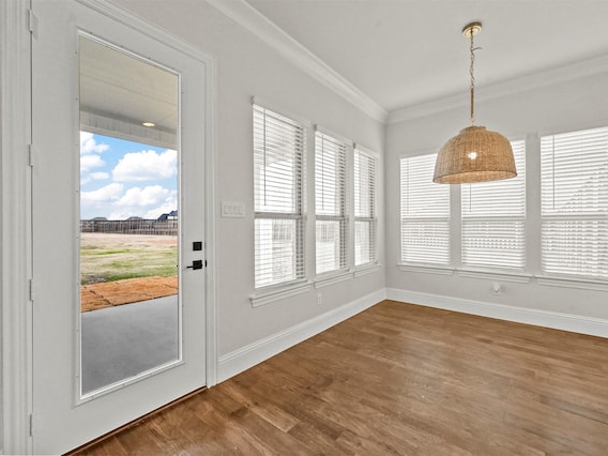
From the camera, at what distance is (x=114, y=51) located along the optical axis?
177 centimetres

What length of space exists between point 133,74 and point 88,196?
2.66 feet

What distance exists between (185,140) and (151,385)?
1.65 metres

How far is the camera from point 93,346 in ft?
5.58

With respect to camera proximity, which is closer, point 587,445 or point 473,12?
point 587,445

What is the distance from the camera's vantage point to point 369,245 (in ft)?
14.1

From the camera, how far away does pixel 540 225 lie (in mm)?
3323

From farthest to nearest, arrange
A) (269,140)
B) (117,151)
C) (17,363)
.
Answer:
(269,140)
(117,151)
(17,363)

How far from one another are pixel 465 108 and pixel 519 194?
1.38m

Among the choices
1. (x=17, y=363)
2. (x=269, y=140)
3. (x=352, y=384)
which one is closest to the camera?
(x=17, y=363)

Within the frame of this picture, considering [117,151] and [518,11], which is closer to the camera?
[117,151]

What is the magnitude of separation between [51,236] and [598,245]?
4775mm

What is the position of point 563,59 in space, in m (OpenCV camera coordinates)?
(2.84, -1.84, 2.99)

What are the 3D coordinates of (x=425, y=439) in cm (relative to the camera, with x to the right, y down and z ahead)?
(70, 121, 160)

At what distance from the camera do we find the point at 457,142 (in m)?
2.11

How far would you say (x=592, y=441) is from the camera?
1.53 m

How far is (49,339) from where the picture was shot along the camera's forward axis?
1.54m

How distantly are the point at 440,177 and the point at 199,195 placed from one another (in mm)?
1867

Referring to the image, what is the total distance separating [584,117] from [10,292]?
5084 millimetres

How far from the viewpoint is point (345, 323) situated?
354cm

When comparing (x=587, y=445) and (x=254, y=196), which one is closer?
(x=587, y=445)

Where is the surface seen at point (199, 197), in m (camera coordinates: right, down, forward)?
(-0.76, -0.22, 2.14)

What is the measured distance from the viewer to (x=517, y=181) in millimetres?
3486
